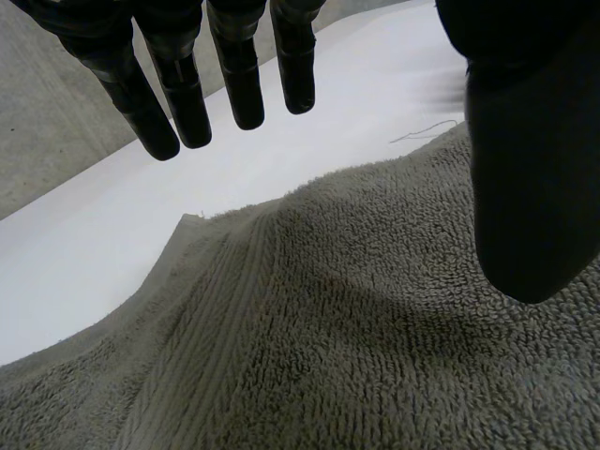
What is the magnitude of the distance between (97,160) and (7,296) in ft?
0.992

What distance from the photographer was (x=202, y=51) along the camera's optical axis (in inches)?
25.21

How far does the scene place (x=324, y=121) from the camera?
368 mm

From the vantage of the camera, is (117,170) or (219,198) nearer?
(219,198)

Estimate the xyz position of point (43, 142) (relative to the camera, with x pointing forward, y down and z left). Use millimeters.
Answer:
(499, -117, 352)

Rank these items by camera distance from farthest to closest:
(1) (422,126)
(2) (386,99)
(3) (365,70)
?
(3) (365,70), (2) (386,99), (1) (422,126)

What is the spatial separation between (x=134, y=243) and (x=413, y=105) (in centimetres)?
27.0

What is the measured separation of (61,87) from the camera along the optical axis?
502 millimetres

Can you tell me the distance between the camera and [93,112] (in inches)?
21.10

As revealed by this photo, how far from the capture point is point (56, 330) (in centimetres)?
24.1

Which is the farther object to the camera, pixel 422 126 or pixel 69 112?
pixel 69 112

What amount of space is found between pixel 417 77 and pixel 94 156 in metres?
0.464

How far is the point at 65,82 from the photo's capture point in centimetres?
50.5

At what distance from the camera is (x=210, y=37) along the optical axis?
0.642 metres

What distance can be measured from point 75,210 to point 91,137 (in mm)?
180

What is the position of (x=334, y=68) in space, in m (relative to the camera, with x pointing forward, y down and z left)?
(0.506, -0.220, -0.046)

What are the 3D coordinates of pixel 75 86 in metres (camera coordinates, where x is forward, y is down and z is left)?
(0.514, -0.200, 0.318)

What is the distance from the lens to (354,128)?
0.332m

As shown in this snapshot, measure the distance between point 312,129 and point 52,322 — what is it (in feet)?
0.878

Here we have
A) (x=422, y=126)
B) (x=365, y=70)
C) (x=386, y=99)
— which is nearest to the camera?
(x=422, y=126)

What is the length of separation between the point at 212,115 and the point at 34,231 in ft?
0.891

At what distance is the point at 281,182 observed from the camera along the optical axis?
0.980ft

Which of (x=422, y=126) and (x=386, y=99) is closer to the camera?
(x=422, y=126)
